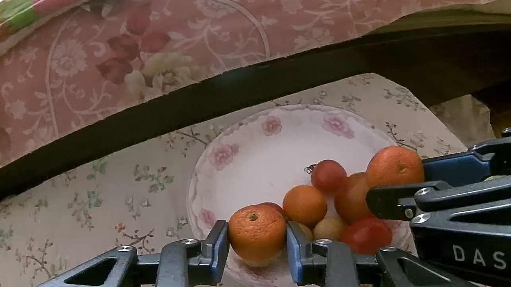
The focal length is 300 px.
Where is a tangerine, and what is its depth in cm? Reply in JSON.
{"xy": [257, 236], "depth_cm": 14.0}
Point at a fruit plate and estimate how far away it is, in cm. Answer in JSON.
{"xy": [261, 146], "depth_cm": 28.5}
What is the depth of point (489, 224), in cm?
7.2
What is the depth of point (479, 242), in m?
0.068
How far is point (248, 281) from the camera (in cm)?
18.2
